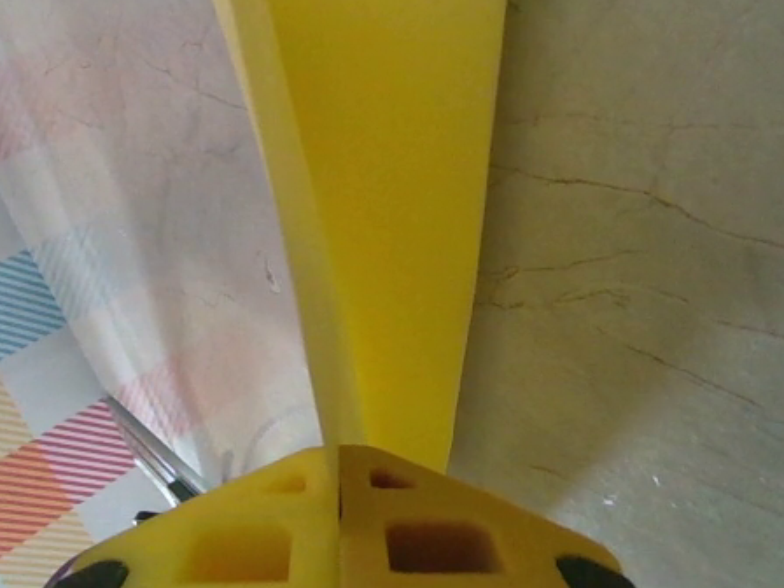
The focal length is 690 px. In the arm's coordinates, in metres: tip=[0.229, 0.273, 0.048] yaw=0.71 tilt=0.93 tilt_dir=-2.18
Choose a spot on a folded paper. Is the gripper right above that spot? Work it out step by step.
Folded paper: at (389, 154)
Going straight down, the gripper lands at: (524, 351)
Error right in the image ≈ -0.018 m
Error up in the image ≈ 0.034 m
Image right, in the arm's axes = (cos(yaw), sin(yaw)) = (cos(0.71), sin(0.71)) = (0.758, 0.652)
Image up, in the arm's axes = (-sin(yaw), cos(yaw)) = (-0.652, 0.758)
Move = error right × image right + error up × image up = -0.018 × (0.758, 0.652) + 0.034 × (-0.652, 0.758) = (-0.036, 0.014) m
Target = tip + move = (0.229, 0.273) + (-0.036, 0.014) = (0.193, 0.287) m
Distance to move = √((-0.036)² + 0.014²) = 0.039 m
Lined up (within 0.02 m)? 0.039 ≥ 0.02, so no
